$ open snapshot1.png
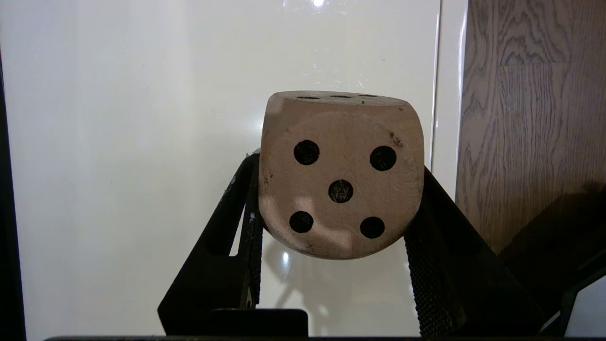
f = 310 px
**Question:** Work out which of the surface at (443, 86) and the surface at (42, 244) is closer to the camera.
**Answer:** The surface at (443, 86)

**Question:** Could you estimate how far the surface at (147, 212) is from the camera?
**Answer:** 10.6 inches

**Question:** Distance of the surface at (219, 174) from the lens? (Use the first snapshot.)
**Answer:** 10.0 inches

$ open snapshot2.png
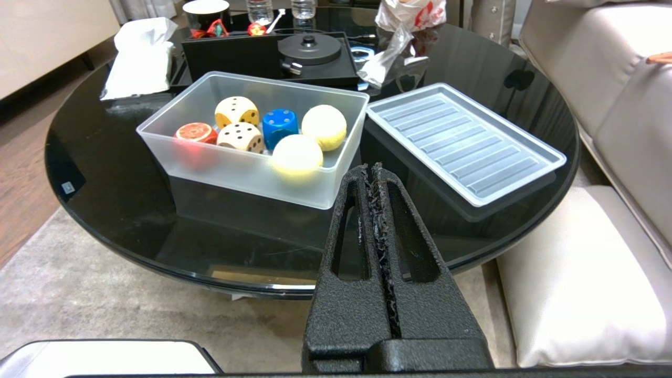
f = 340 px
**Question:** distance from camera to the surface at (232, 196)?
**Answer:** 17.3 inches

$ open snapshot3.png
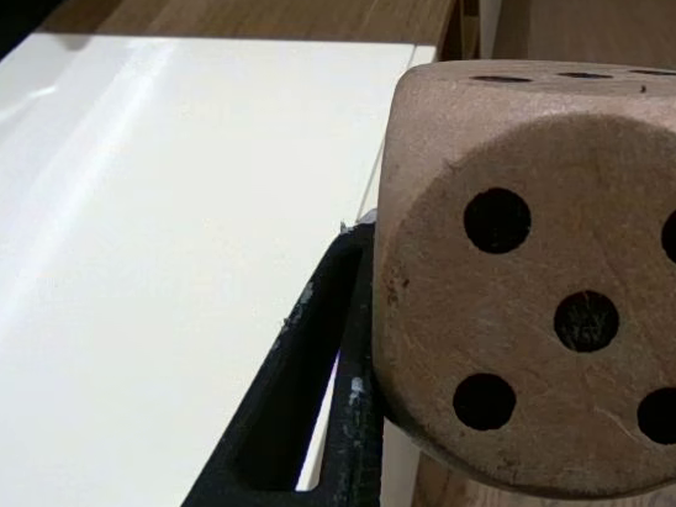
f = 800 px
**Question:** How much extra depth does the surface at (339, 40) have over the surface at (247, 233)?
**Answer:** 6.6 inches

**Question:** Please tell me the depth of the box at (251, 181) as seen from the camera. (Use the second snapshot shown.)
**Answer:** 16.7 inches

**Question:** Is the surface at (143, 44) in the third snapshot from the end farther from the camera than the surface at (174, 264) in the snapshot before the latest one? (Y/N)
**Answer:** N

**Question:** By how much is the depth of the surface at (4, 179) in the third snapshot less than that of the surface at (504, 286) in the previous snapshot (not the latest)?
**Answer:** 6.2 inches

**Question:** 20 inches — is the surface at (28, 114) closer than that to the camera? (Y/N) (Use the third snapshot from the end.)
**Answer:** Y

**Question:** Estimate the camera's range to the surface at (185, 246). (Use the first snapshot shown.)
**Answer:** 10.6 inches

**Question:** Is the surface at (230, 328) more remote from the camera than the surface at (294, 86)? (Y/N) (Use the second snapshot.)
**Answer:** Y

